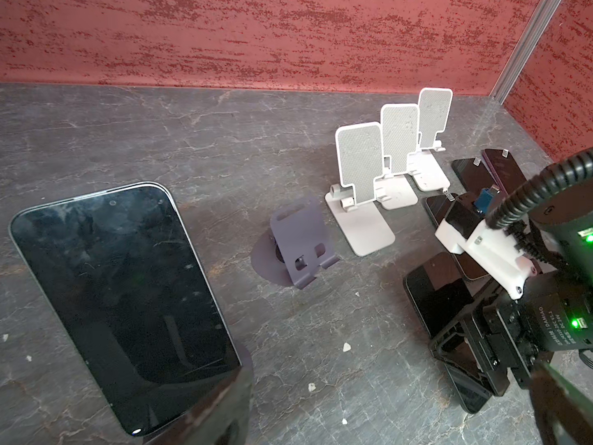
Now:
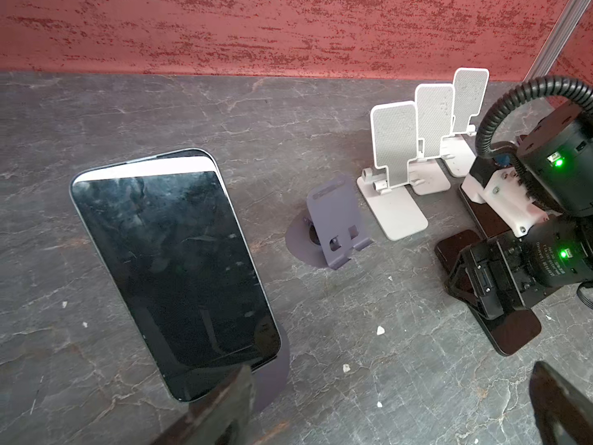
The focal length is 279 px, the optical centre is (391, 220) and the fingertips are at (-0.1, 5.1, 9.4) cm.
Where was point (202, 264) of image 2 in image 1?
[157, 296]
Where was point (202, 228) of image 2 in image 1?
[157, 261]
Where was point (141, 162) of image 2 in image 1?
[90, 198]
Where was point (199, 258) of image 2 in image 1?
[154, 290]
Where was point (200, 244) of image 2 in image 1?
[154, 277]
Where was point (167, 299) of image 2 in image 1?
[119, 333]
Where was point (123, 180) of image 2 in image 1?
[69, 217]
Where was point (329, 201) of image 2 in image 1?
[293, 222]
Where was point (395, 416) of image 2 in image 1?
[360, 432]
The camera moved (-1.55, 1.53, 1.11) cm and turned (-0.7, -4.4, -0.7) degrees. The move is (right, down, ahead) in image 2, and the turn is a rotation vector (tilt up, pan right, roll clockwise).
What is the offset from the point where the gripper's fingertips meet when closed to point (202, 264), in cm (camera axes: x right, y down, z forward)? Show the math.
In image 1: (157, 296)
Lens distortion: small, but non-square pixels can throw off triangulation
Estimated depth ≈ 17.9 cm
Right of the camera = (x − centre x) × depth / focal length = (202 − 391) × 17.9 / 279 = -12.1 cm
Down from the camera = (y − centre y) × depth / focal length = (264 − 220) × 17.9 / 279 = 2.8 cm
From the fingertips = (right, down, depth) − fingertips = (-12.1, 2.8, 17.9) − (-0.1, 5.1, 9.4) = (-12.0, -2.3, 8.5) cm
Between the fingers? no
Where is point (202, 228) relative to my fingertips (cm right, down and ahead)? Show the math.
In image 1: (157, 261)
Lens distortion: small, but non-square pixels can throw off triangulation
Estimated depth ≈ 17.7 cm
Right of the camera = (x − centre x) × depth / focal length = (202 − 391) × 17.7 / 279 = -12.0 cm
Down from the camera = (y − centre y) × depth / focal length = (228 − 220) × 17.7 / 279 = 0.5 cm
From the fingertips = (right, down, depth) − fingertips = (-12.0, 0.5, 17.7) − (-0.1, 5.1, 9.4) = (-11.9, -4.6, 8.3) cm
Between the fingers? no
